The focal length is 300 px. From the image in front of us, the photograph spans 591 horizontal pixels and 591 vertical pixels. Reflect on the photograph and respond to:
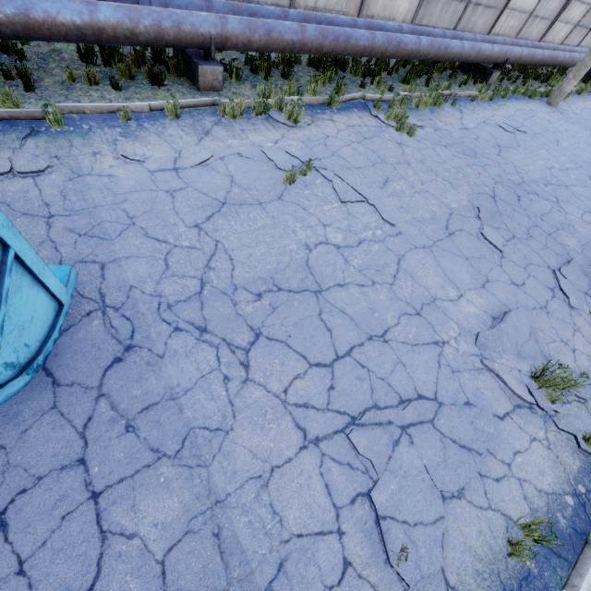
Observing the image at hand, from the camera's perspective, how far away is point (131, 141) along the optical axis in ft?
16.6

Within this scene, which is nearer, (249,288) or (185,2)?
(249,288)

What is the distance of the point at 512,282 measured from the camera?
5371 mm

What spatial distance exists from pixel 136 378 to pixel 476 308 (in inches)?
194

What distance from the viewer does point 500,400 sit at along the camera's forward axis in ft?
12.8

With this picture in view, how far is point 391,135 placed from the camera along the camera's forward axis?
25.3ft

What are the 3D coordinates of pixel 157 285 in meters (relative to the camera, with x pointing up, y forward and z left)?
(0.12, 3.71, 1.73)

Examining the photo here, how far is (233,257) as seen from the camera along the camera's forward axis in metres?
4.24

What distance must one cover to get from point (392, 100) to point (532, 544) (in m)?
9.67

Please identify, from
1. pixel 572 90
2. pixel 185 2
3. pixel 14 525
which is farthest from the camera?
pixel 572 90

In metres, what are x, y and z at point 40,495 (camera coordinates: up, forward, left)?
(-1.62, 2.40, 2.07)

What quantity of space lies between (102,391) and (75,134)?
14.9ft

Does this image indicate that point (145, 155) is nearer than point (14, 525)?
No

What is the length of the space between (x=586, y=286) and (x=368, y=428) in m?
5.76

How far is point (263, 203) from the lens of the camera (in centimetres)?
505

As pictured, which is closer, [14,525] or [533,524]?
[14,525]

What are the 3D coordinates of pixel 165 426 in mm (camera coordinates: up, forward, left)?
(-1270, 2871, 1261)

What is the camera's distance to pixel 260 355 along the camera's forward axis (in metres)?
3.49

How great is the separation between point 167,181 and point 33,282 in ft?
8.98

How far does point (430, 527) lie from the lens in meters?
2.84

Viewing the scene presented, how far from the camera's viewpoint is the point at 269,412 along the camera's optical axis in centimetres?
316

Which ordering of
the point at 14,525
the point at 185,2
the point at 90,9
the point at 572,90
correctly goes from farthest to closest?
the point at 572,90 → the point at 185,2 → the point at 90,9 → the point at 14,525

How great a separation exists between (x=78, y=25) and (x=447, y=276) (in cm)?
751
